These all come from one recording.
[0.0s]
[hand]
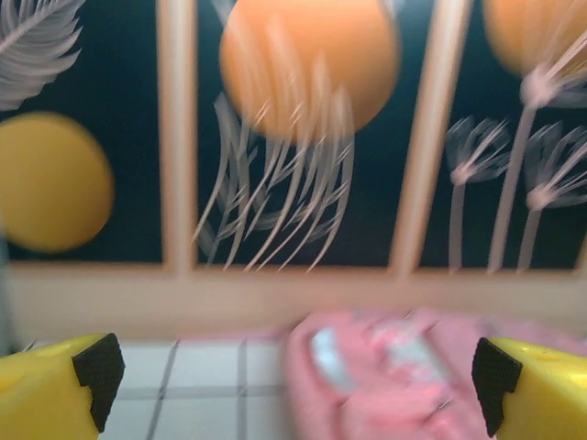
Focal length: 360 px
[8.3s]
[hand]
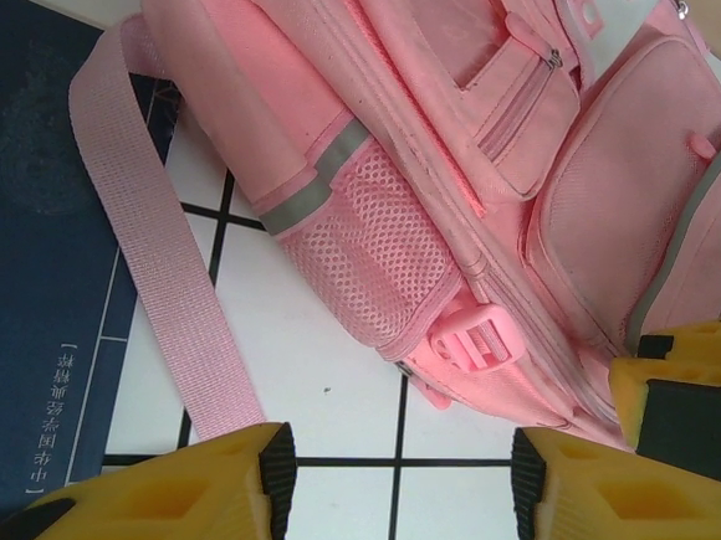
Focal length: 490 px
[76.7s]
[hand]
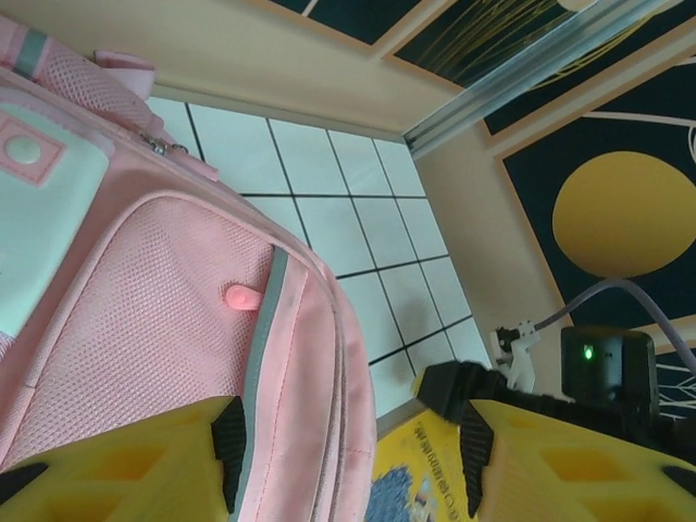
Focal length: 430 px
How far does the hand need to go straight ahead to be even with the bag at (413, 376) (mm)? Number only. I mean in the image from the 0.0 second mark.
232

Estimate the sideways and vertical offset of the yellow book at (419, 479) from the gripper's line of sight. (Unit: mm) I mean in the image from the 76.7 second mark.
72 to the right and 321 down

